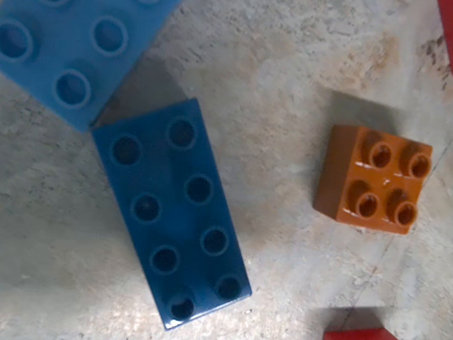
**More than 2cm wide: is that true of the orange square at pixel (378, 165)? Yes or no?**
yes

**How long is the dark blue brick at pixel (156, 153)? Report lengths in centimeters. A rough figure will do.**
6

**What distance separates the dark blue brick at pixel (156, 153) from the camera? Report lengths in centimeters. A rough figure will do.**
11

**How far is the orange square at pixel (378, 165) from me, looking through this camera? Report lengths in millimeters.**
131

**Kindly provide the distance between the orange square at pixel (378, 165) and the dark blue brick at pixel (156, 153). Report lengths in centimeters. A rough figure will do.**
7

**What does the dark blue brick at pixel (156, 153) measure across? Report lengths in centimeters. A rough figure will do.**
3

